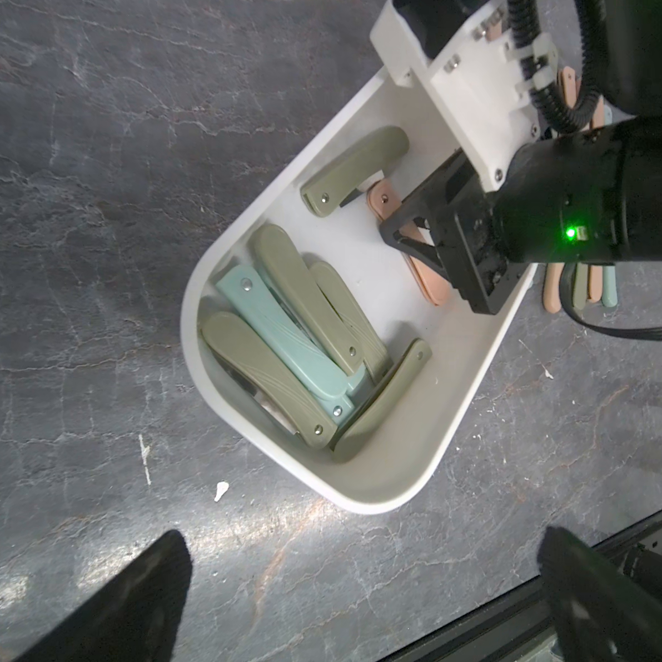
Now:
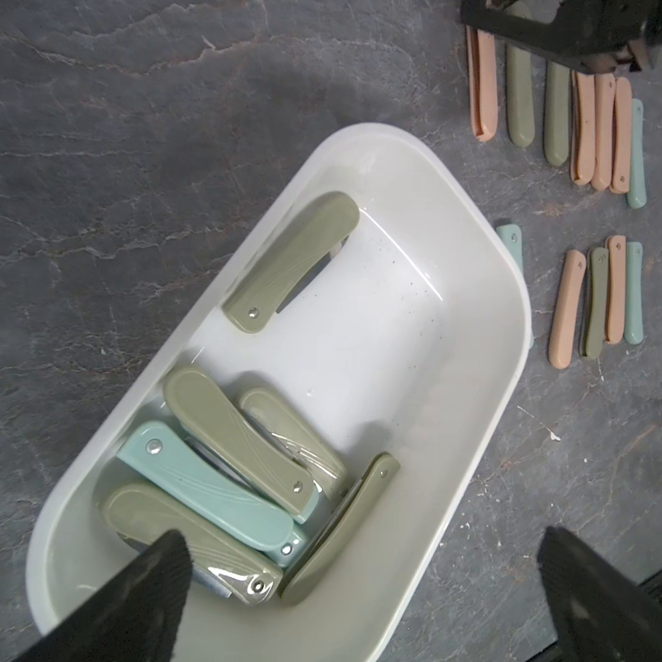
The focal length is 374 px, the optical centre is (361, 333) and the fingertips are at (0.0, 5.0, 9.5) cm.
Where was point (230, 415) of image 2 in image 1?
[304, 273]
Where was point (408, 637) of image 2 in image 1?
[429, 530]
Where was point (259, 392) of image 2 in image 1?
[324, 266]
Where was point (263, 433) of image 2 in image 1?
[327, 298]
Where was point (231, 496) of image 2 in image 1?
[302, 342]
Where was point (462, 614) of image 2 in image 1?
[474, 520]
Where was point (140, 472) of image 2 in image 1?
[234, 304]
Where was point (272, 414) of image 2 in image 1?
[334, 287]
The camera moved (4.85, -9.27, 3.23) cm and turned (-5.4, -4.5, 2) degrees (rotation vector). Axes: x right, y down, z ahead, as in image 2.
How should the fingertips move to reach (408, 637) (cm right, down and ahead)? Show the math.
Same point in image 1: (429, 530)
Lens distortion: small
With the camera's turn undone = (429, 530) rotated by (5.4, 4.5, -2) degrees = (462, 487)
Shift in y = 487 - 637 = -150 px
Pixels from centre = 487 - 333 = 154 px
Depth = (focal length * move down - pixels from centre * move ahead) / shift = (374 * (-9.27) - 154 * 3.23) / (-150) = (-3466.98 - 497.42) / (-150) = -3964.4 / (-150) = 26.4 cm
Right of the camera ~ 3.4 cm
Down from the camera ~ 20.1 cm
Offset = (right, down, depth) - fingertips = (3.4, 20.1, 26.4) - (0.0, 5.0, 9.5) = (3.4, 15.1, 16.9) cm
Between the fingers? no
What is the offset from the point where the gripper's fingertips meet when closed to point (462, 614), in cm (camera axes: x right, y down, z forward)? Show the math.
Same point in image 1: (474, 520)
Lens distortion: small
With the camera's turn undone = (474, 520) rotated by (5.4, 4.5, -2) degrees = (507, 478)
Shift in y = 478 - 614 = -136 px
Pixels from centre = 478 - 333 = 145 px
Depth = (focal length * move down - pixels from centre * move ahead) / shift = (374 * (-9.27) - 145 * 3.23) / (-136) = (-3466.98 - 468.35) / (-136) = -3935.33 / (-136) = 28.9 cm
Right of the camera ~ 7.8 cm
Down from the camera ~ 20.3 cm
Offset = (right, down, depth) - fingertips = (7.8, 20.3, 28.9) - (0.0, 5.0, 9.5) = (7.8, 15.3, 19.4) cm
Between the fingers? no
